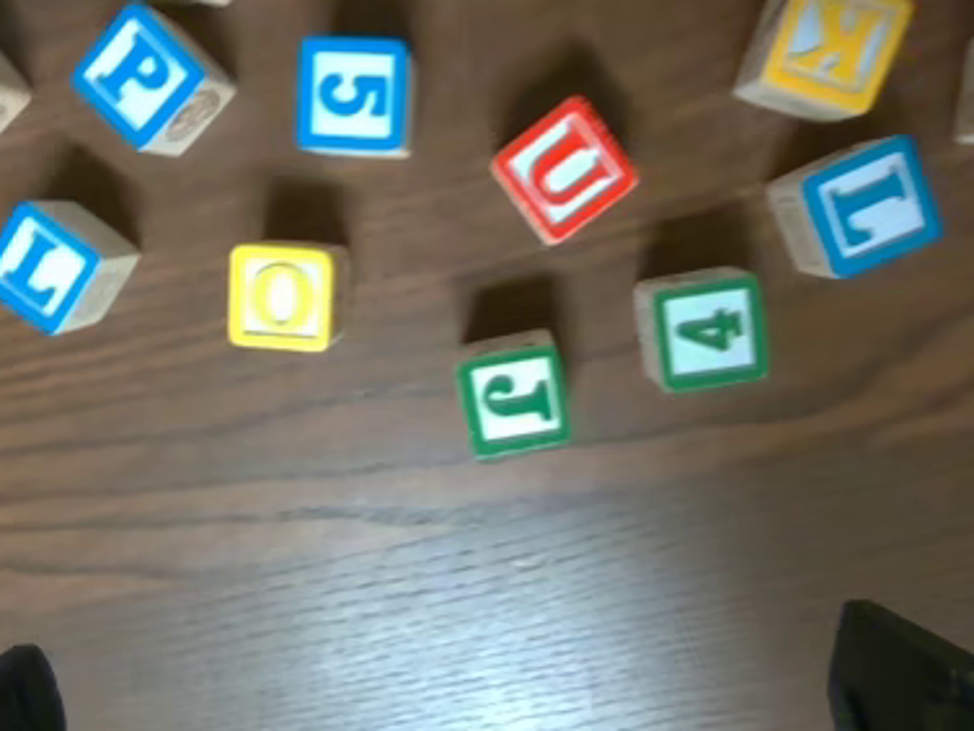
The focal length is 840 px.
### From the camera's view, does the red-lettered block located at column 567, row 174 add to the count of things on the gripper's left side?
No.

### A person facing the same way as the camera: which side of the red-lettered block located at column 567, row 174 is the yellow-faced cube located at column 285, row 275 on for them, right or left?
Left.

